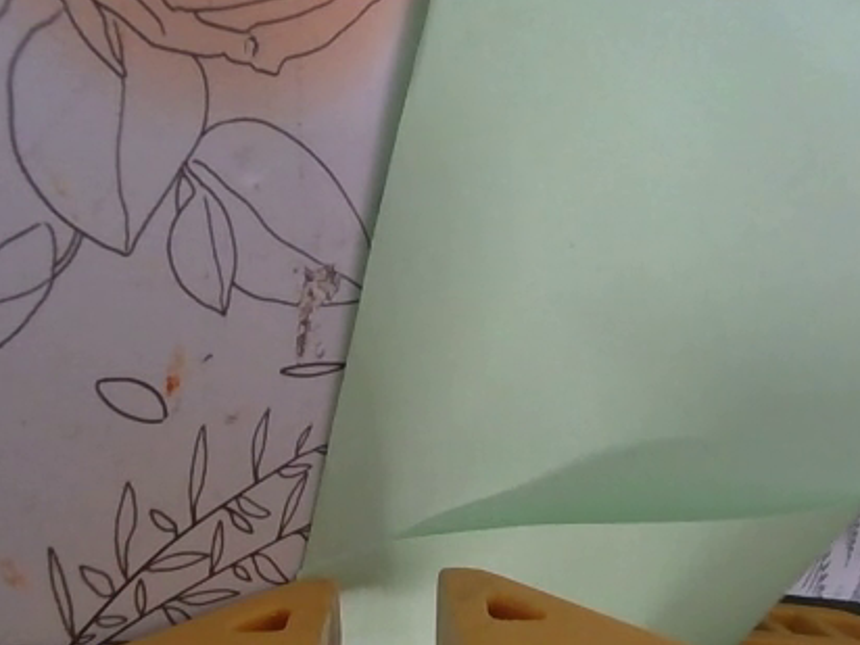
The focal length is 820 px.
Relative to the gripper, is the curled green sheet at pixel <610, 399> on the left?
no
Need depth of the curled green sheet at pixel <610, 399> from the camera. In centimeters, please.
11.9
